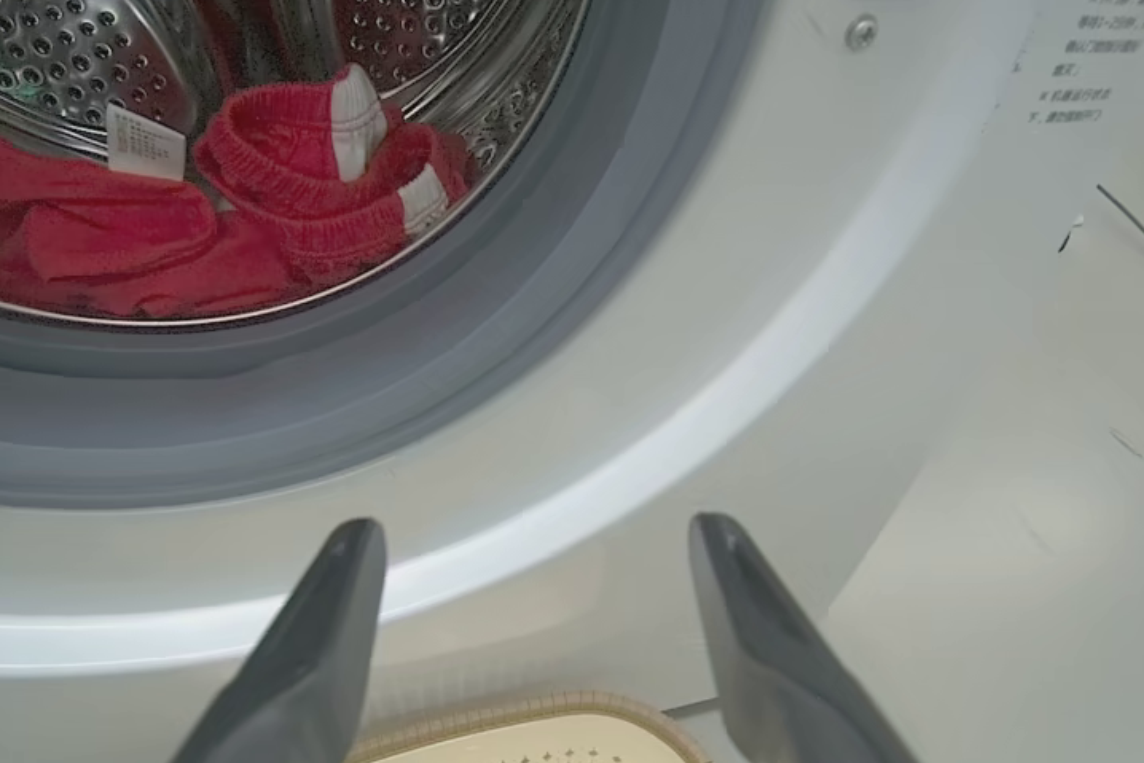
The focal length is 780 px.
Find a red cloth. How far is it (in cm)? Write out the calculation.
Location: (115, 246)
Opposite edges: (85, 311), (121, 174)
Size in the image = sqrt((121 - 85)**2 + (311 - 174)**2) = 142 px
Actual size ~ 5.1 cm
Distance from the camera = focal length * actual size / size in the image = 780 * 5.1 / 142 = 28.0 cm
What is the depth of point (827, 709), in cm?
7.1
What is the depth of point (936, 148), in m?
0.22
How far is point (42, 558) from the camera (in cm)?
26.7
